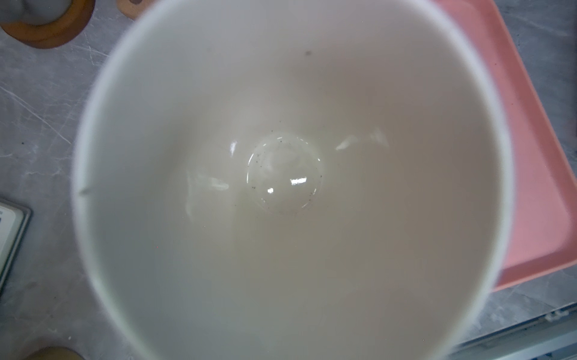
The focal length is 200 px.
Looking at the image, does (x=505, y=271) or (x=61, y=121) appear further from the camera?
(x=61, y=121)

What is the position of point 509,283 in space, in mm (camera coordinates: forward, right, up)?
(176, 199, -88)

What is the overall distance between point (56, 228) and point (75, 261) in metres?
0.04

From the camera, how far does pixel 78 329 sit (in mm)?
199

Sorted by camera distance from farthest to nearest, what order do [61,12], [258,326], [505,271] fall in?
[61,12], [505,271], [258,326]

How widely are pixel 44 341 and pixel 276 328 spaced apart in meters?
0.29

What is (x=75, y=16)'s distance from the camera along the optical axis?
22.5cm

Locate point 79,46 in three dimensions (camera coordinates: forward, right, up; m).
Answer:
(0.233, -0.232, 0.140)

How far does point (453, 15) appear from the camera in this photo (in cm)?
21.5

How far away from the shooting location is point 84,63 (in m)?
0.23

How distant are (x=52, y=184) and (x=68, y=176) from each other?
1.9 centimetres

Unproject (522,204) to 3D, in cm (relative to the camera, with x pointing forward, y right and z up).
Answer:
(19.2, 22.9, -2.5)

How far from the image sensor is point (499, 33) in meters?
0.20

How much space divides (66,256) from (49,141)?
0.389 ft

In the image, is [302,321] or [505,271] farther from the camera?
[505,271]

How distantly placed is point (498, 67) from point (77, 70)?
1.491 feet

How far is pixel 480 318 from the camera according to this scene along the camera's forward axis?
0.611ft

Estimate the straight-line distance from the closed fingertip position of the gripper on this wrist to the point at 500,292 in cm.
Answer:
23.1

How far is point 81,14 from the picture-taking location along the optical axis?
0.23 metres

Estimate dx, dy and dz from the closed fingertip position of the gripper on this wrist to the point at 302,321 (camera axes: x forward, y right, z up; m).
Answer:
(-0.037, 0.007, 0.013)

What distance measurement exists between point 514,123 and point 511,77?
0.144 feet

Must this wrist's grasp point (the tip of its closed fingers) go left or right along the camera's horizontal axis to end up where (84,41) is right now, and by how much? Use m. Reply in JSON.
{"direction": "left", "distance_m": 0.226}

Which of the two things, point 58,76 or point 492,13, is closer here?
point 492,13

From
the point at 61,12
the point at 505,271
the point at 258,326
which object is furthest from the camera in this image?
the point at 61,12

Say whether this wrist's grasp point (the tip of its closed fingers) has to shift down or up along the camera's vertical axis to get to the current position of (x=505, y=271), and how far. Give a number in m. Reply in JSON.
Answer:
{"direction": "down", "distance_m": 0.031}

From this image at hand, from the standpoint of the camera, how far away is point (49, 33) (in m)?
0.23

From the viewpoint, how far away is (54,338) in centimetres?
19.9
